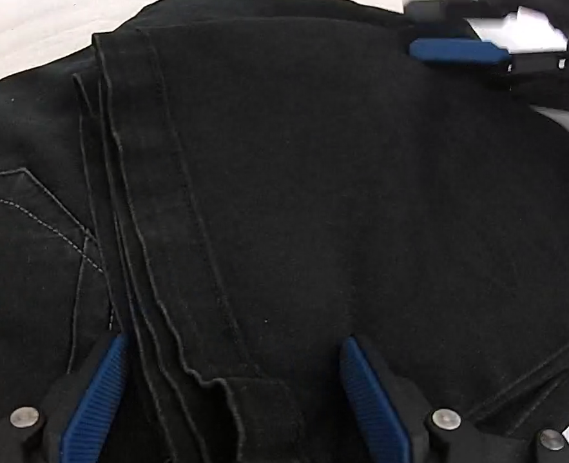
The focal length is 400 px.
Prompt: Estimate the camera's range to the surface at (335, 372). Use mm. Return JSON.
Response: {"result_mm": 118}

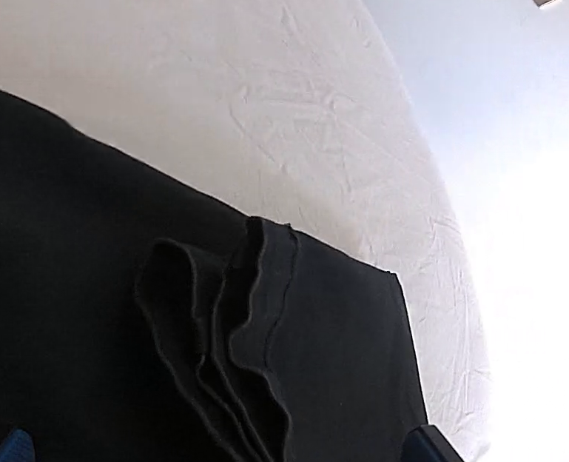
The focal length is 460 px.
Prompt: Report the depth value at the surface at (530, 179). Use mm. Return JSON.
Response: {"result_mm": 1302}

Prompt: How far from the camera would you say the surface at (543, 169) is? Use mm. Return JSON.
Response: {"result_mm": 1278}

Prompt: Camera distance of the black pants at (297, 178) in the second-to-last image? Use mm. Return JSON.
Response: {"result_mm": 143}

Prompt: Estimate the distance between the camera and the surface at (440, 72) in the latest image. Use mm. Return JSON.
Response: {"result_mm": 1478}

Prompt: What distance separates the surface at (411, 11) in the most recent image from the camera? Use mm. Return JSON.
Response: {"result_mm": 1543}

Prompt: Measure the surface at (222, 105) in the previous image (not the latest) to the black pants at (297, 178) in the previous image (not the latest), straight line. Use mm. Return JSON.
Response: {"result_mm": 43}

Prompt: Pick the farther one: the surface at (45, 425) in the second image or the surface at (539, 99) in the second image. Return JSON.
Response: {"result": "surface at (539, 99) in the second image"}

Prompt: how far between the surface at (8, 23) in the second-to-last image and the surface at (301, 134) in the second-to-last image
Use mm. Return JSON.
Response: {"result_mm": 299}

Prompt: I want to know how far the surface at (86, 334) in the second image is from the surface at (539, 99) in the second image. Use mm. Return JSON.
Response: {"result_mm": 1550}

